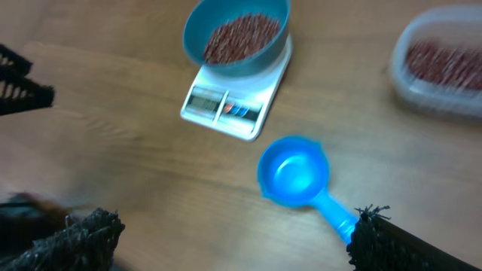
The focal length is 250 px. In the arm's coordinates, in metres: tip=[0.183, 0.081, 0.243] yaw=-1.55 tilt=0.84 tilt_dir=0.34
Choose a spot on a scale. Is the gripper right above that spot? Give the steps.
Scale: at (228, 101)
Spot straight below the gripper: (302, 226)
Error right in the image ≈ -0.104 m
Error up in the image ≈ 0.196 m
Image right, in the arm's axes = (cos(yaw), sin(yaw)) = (cos(-1.55), sin(-1.55)) = (0.021, -1.000)
Image up, in the arm's axes = (-sin(yaw), cos(yaw)) = (1.000, 0.021)
Move = error right × image right + error up × image up = -0.104 × (0.021, -1.000) + 0.196 × (1.000, 0.021) = (0.194, 0.108) m
Target = tip + move = (0.183, 0.081) + (0.194, 0.108) = (0.377, 0.189) m
Distance to move = √(0.194² + 0.108²) = 0.222 m
Lined up (within 0.02 m)? 0.222 ≥ 0.02, so no
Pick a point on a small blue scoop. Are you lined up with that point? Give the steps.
Small blue scoop: at (294, 169)
Spot straight below the gripper: (302, 226)
Error right in the image ≈ -0.004 m
Error up in the image ≈ 0.075 m
Image right, in the arm's axes = (cos(yaw), sin(yaw)) = (cos(-1.55), sin(-1.55)) = (0.021, -1.000)
Image up, in the arm's axes = (-sin(yaw), cos(yaw)) = (1.000, 0.021)
Move = error right × image right + error up × image up = -0.004 × (0.021, -1.000) + 0.075 × (1.000, 0.021) = (0.075, 0.006) m
Target = tip + move = (0.183, 0.081) + (0.075, 0.006) = (0.258, 0.087) m
Distance to move = √(0.075² + 0.006²) = 0.075 m
Lined up (within 0.02 m)? 0.075 ≥ 0.02, so no
